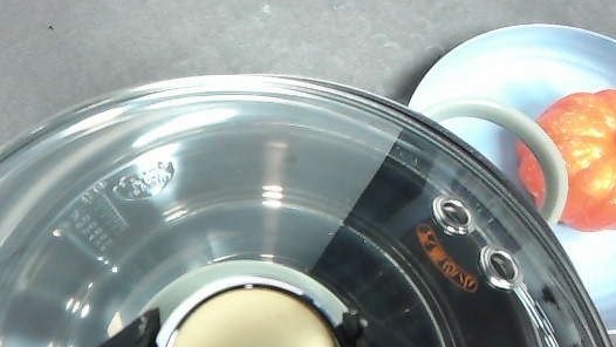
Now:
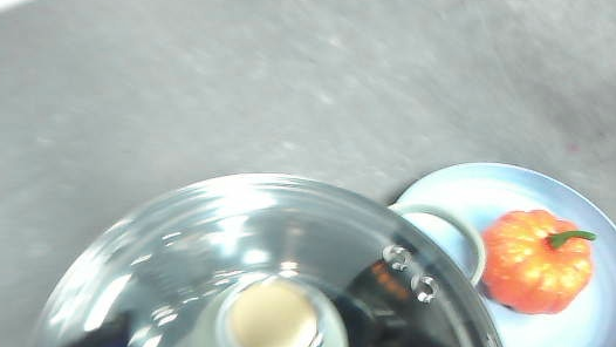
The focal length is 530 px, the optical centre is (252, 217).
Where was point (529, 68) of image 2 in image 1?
out of view
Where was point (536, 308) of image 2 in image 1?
[603, 225]
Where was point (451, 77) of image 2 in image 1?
out of view
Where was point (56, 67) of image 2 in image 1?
out of view
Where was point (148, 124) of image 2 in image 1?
out of view
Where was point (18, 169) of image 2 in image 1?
out of view
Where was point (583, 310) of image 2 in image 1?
out of view
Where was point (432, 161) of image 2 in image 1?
[460, 23]
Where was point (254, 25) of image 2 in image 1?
out of view
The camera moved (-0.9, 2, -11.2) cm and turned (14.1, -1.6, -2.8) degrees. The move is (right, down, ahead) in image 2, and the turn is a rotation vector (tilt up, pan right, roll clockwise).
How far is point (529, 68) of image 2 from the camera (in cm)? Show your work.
Same point in image 1: out of view, so can't triangulate
Depth by eye ≈ 57.6 cm
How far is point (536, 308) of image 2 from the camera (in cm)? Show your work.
Same point in image 1: (603, 225)
Lens distortion: small
Without the rotation = (603, 225) rotated by (-14.1, 1.6, 2.8) degrees = (635, 379)
Disparity in x = 635 − 536 = 99 px
Pixels from centre = 635 − 252 = 383 px
Depth = (focal length × move right − pixels from centre × move ahead) / disparity = (530 × (-0.9) − 383 × (-11.2)) / 99 = (-477 − (-4289.6)) / 99 = 3812.6 / 99 = 38.5 cm
